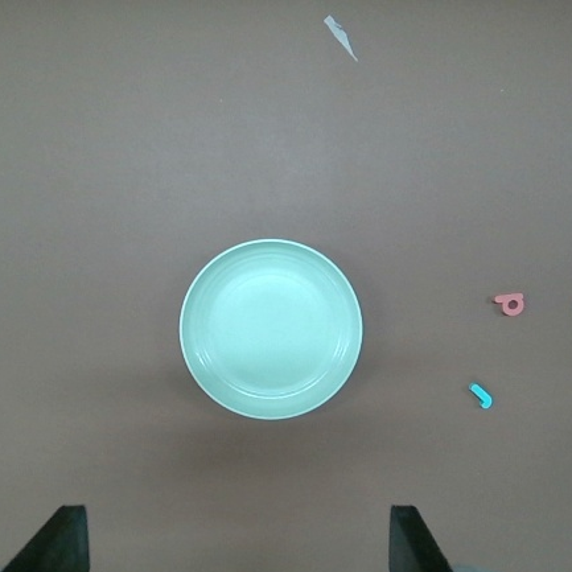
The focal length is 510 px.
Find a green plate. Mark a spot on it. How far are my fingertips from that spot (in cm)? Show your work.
Where the fingertips would meet: at (240, 516), depth ≈ 16.4 cm
Green plate: at (270, 316), depth ≈ 57.3 cm
Ahead = object depth − fingertip depth = 57.3 − 16.4 = 40.9 cm
Right of the fingertips ≈ 0.8 cm
Down from the fingertips ≈ -7.0 cm
Distance = √(ahead² + right² + down²) = √(40.9² + 0.8² + (-7.0)²) = 41.5 cm
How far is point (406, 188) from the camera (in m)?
0.56
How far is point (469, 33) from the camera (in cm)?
53.9
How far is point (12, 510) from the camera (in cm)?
60.6
